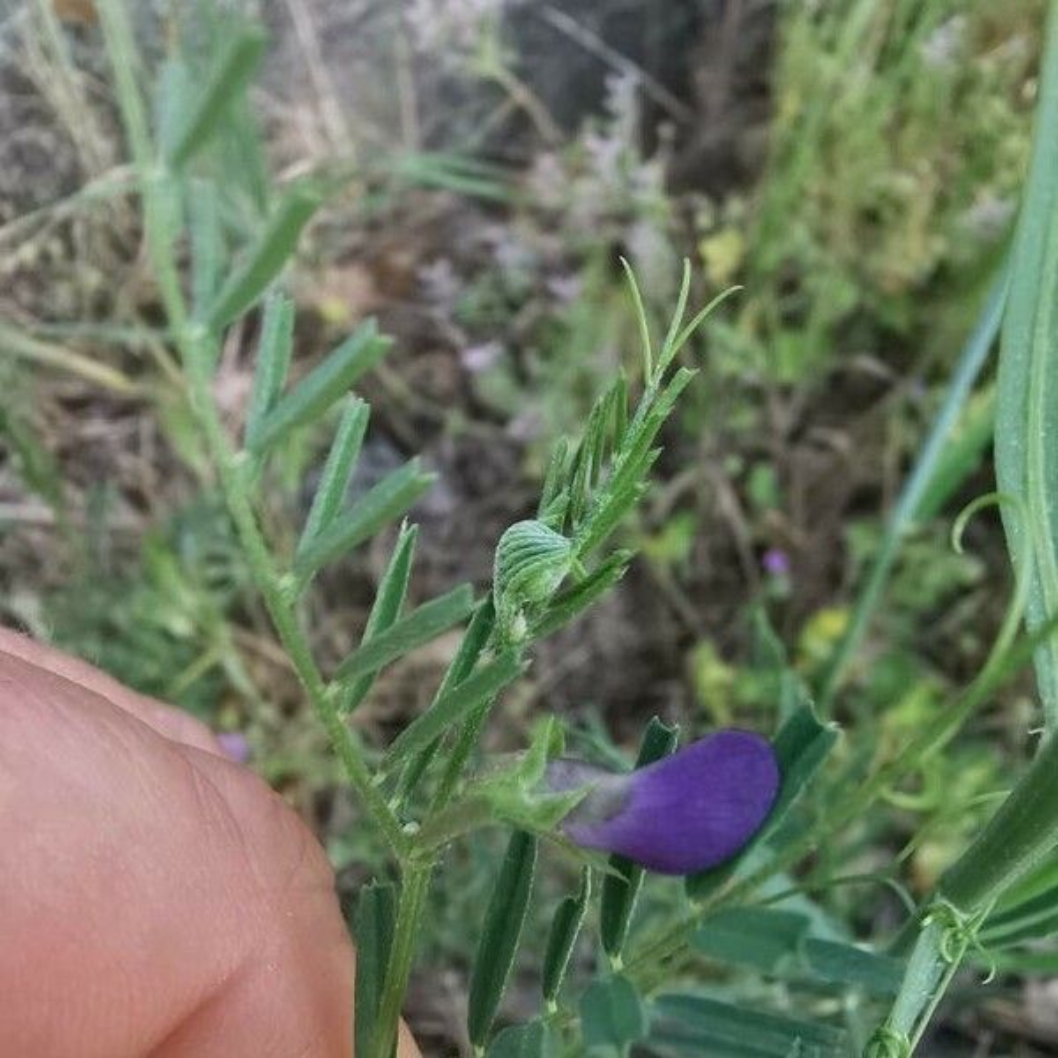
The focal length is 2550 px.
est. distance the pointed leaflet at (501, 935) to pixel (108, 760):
34 mm
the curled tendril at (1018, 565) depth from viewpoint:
179 mm
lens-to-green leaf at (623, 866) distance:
195 mm
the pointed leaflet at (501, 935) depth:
199 mm
